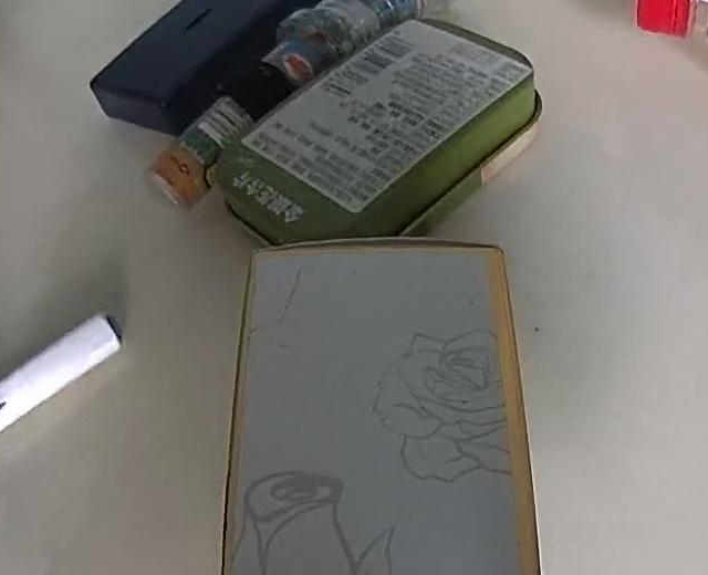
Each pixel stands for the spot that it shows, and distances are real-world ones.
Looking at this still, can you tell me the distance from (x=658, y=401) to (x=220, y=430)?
11.0cm

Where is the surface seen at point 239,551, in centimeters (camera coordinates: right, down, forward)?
(-1.7, 3.8, 9.3)

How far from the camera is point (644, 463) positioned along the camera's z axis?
0.141 m

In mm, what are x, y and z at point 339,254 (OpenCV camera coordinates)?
(-3, -6, 126)

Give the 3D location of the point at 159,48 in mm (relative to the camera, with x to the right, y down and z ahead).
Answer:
(-75, -97, 249)

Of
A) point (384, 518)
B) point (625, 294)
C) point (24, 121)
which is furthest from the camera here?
point (24, 121)

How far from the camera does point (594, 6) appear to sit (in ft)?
0.787

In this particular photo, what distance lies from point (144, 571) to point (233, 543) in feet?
0.251

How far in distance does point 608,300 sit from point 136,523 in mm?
135

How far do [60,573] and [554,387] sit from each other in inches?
5.45

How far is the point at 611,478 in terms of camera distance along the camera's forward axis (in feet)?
0.463

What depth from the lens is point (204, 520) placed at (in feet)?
0.519

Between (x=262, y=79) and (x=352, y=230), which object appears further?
(x=262, y=79)

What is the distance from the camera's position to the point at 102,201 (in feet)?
0.774

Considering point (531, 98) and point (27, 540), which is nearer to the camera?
point (27, 540)

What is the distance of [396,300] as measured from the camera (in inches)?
4.68

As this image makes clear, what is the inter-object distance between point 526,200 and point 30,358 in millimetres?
153

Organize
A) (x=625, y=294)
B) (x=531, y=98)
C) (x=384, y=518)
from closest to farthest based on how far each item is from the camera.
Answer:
(x=384, y=518) → (x=625, y=294) → (x=531, y=98)

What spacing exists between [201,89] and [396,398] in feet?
0.565

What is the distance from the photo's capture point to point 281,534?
0.309 ft

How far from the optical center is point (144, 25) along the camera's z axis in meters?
0.307

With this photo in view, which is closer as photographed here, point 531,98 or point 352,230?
point 352,230

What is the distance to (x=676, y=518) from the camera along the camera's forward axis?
132 mm
